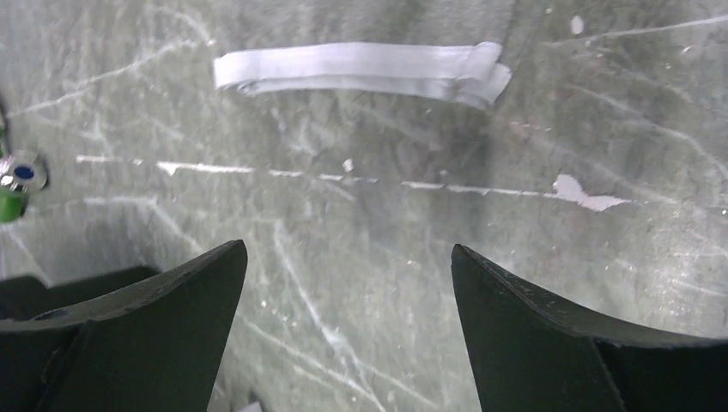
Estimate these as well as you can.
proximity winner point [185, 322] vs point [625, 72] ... point [185, 322]
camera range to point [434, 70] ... 0.192 m
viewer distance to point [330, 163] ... 0.244 m
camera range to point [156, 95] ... 0.298 m
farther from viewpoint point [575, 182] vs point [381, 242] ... point [381, 242]
